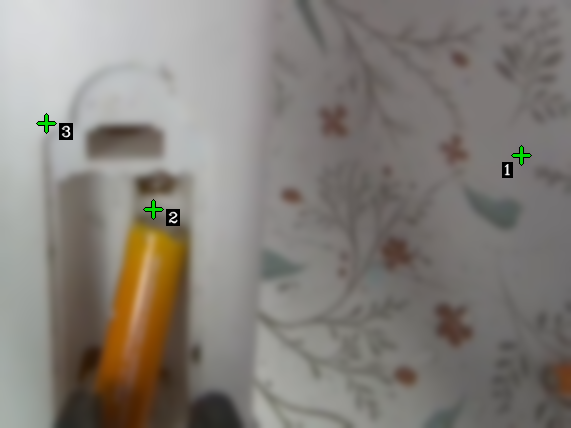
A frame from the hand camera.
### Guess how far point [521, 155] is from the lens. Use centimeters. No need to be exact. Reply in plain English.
It's roughly 30 centimetres from the lens.

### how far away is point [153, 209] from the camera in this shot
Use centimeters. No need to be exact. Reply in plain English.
I'd estimate 10 centimetres.

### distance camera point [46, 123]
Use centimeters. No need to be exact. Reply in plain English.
8 centimetres.

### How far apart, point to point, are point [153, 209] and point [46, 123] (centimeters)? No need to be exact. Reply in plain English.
About 2 centimetres apart.

